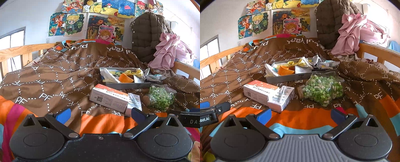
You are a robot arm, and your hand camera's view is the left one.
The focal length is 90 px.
Estimate the distance from the camera to the spot at pixel x=69, y=95. I need it in inches. Reply in plain English. Answer: 12.5 inches from the camera.
How far back from the lens is the spot at pixel x=113, y=66 (inches)? Reply in plain English. Answer: Somewhere near 27.8 inches.
I want to know how far the spot at pixel x=36, y=128 is from the camera. I need it in inches. Reply in plain English. Answer: I'd estimate 2.3 inches.
In terms of distance to the camera, which is greater: the bedspread at x=52, y=79 or the spot at pixel x=52, y=117? Reply in plain English. Answer: It's the bedspread at x=52, y=79.
camera distance: the spot at pixel x=117, y=101 less than the spot at pixel x=150, y=151? Write 1 for yes and 0 for no. Answer: 0
Need depth of the spot at pixel x=41, y=34 from the camera. I need it in inches. Reply in plain English. Answer: 39.6 inches from the camera.
I'm wondering how far the bedspread at x=52, y=79 is from the spot at pixel x=36, y=128. I need it in inches. Reply in plain English. Answer: Straight line: 11.2 inches.
Between the spot at pixel x=52, y=117 and the spot at pixel x=69, y=95, how far is it (inches)? Reply in plain English. Answer: ~9.5 inches
